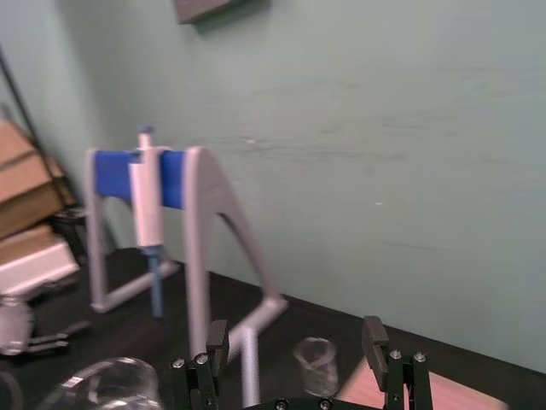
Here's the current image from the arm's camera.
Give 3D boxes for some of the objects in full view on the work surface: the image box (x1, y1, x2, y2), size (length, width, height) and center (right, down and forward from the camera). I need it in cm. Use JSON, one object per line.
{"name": "small clear glass beaker", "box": [293, 337, 338, 397], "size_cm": [4.1, 3.8, 4.9], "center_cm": [5.0, 18.1, 37.0]}

